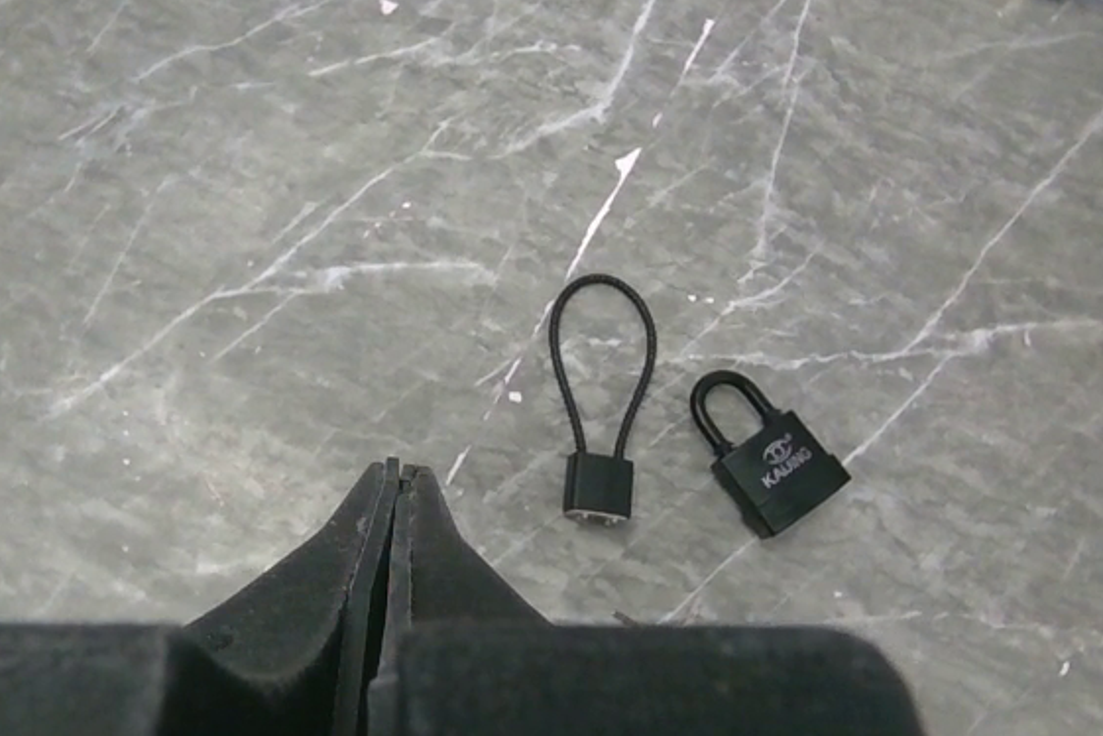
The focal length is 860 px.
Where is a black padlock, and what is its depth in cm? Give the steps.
Position in the image: (777, 471)
Endpoints: (706, 376), (807, 512)
Size in pixels = √((807 − 706)² + (512 − 376)²) = 169 px
Physical size ≈ 8.7 cm
Distance = focal length × physical size / size in pixels = 860 × 8.7 / 169 = 44.3 cm
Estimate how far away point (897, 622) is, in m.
0.455
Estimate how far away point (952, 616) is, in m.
0.458
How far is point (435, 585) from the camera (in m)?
0.090
